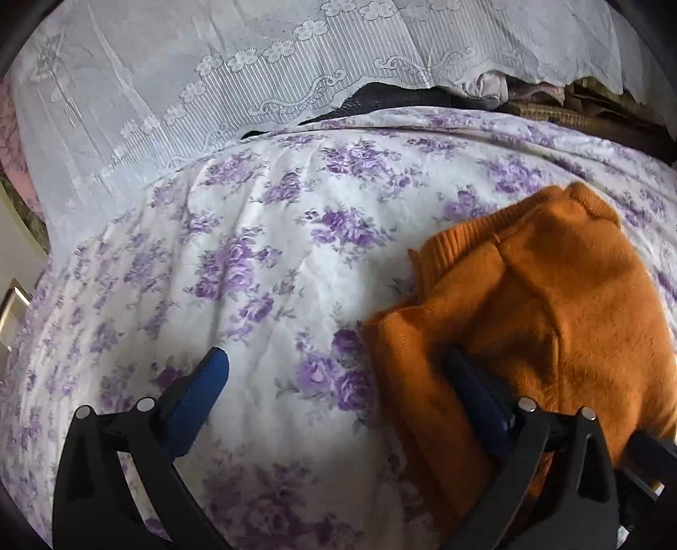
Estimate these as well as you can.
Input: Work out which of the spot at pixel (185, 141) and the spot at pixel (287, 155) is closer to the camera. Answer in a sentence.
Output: It looks like the spot at pixel (287, 155) is nearer.
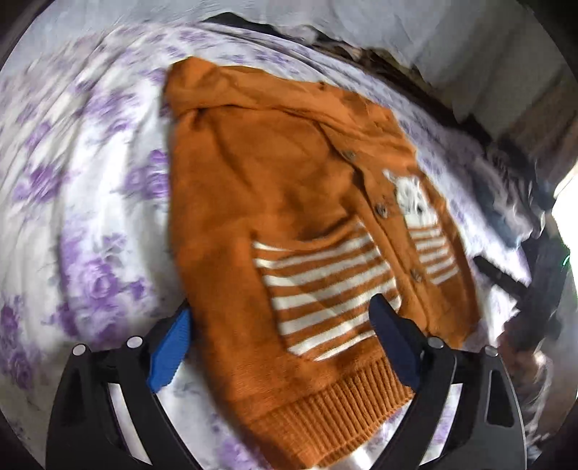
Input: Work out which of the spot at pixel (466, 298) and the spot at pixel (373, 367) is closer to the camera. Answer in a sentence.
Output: It looks like the spot at pixel (373, 367) is nearer.
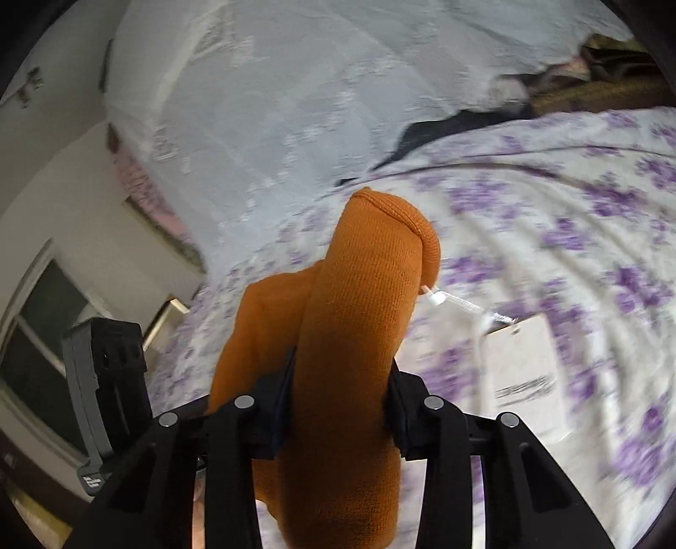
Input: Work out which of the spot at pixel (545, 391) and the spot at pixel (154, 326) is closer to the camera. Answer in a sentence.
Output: It looks like the spot at pixel (545, 391) is nearer.
